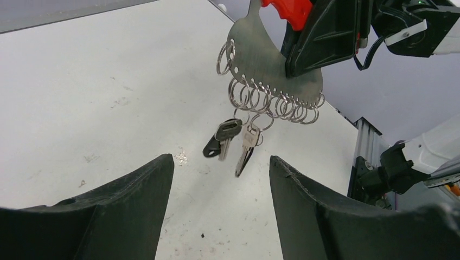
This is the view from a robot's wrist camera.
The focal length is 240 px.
### how much left or right till im lined up with the red grip
Answer in cm.
6.0 cm right

### How far should I advance the hand so its fingertips are level with the red grip? Answer in cm.
11.8 cm

